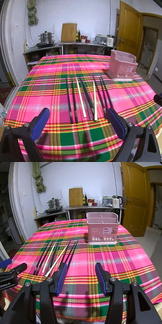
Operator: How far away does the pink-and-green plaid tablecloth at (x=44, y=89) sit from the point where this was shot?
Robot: 29.0 cm
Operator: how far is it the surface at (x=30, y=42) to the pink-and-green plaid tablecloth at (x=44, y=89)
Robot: 162.1 cm
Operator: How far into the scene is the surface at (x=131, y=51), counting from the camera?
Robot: 154.9 cm
